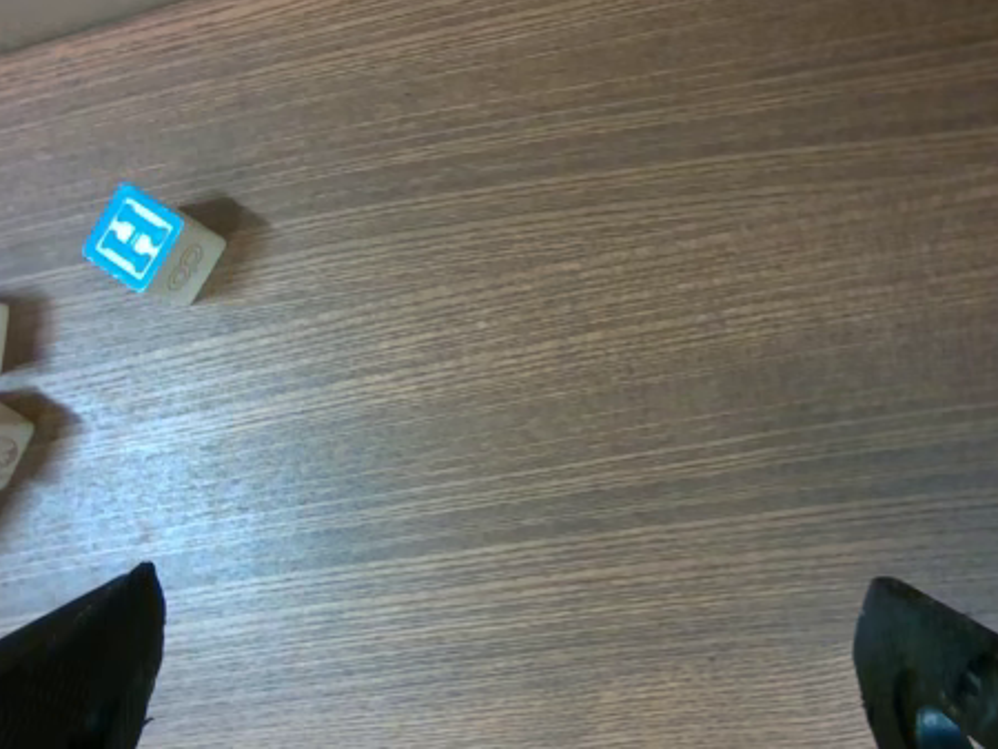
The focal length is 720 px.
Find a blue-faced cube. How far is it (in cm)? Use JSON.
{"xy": [154, 249], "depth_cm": 25.0}
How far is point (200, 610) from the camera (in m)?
0.267
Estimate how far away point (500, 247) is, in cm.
26.5
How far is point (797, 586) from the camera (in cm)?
23.9
